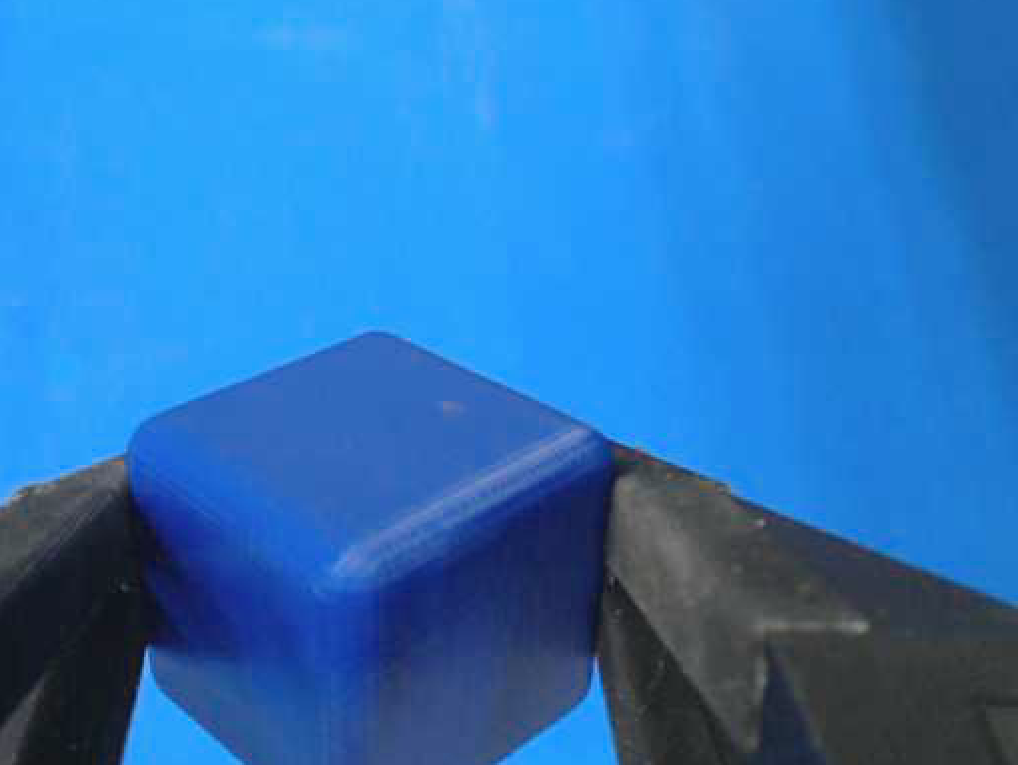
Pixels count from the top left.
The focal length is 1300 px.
Is the width of the blue block above 30 mm?
(A) Yes
(B) No
A
From where this photo was taken, how far away is the blue block?
(A) 121 mm
(B) 63 mm
A
